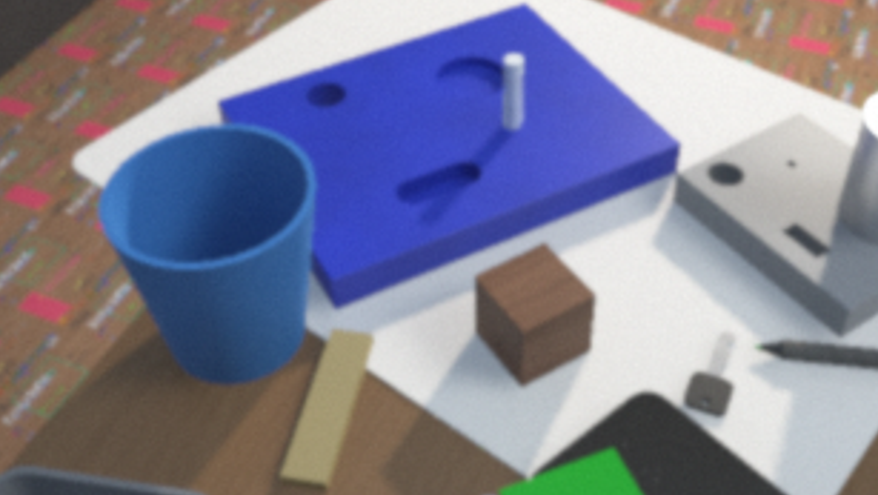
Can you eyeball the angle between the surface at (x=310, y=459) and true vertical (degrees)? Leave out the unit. 90
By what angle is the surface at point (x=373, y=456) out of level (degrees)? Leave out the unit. 0
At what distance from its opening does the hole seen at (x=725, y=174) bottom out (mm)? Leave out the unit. 14
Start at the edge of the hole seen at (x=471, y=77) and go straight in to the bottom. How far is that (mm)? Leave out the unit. 6
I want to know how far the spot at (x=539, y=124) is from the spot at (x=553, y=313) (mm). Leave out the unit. 149
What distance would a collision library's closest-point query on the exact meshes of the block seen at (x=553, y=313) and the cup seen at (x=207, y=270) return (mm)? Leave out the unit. 72
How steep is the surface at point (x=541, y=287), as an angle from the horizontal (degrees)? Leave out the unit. 0
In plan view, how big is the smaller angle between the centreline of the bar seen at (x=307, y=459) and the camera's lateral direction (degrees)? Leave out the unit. 79
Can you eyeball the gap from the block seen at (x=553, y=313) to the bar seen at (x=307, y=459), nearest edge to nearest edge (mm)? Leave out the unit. 46
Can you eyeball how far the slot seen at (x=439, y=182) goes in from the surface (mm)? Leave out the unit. 11
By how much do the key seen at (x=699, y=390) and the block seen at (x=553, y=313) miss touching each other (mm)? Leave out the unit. 45
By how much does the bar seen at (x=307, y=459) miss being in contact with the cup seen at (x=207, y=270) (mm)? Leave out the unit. 12
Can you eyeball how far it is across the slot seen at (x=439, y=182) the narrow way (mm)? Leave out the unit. 18
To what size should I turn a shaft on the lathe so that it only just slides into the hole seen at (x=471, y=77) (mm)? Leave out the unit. 40
